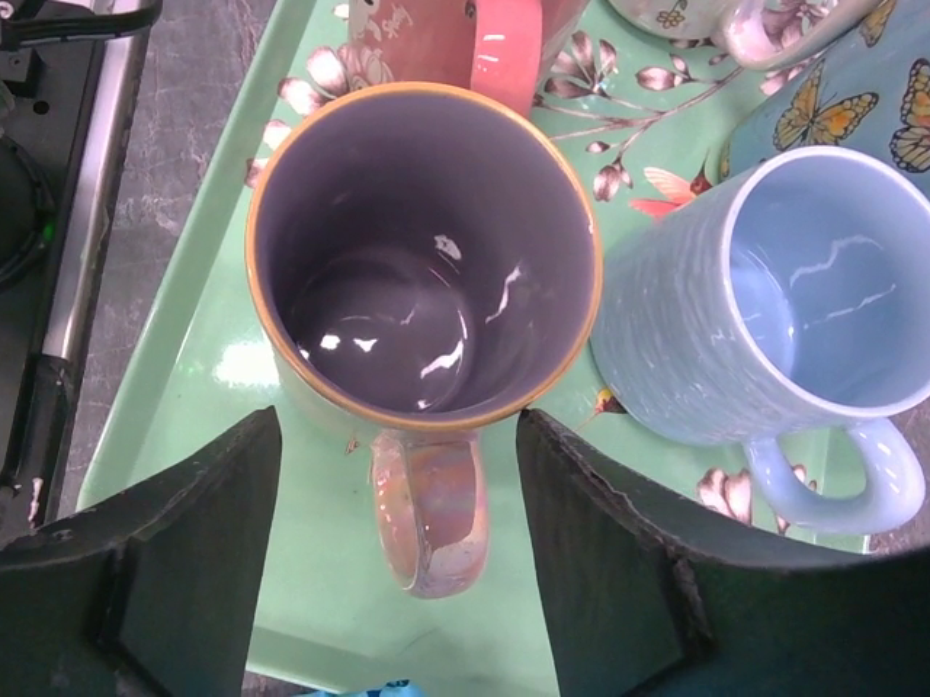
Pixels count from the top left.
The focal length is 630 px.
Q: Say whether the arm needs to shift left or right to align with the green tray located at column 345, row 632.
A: left
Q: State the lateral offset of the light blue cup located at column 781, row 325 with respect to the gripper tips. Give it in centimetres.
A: right by 17.1 cm
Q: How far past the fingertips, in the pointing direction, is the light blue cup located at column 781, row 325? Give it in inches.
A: 4.1 in
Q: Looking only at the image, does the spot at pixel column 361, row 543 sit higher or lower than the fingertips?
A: lower
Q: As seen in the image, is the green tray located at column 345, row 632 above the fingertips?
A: no
